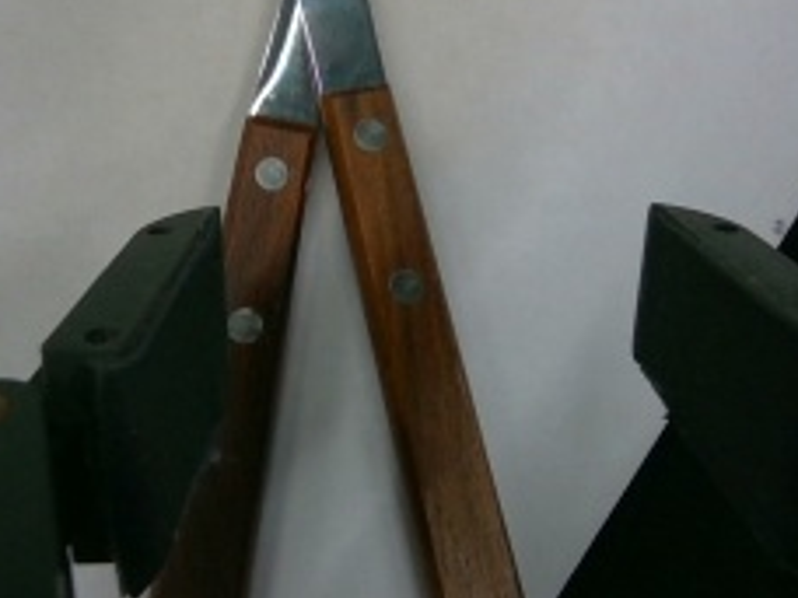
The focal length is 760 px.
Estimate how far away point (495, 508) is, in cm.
12.9
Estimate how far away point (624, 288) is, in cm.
15.1
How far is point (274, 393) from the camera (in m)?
0.132
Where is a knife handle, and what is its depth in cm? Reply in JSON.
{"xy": [421, 375], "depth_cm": 13.1}
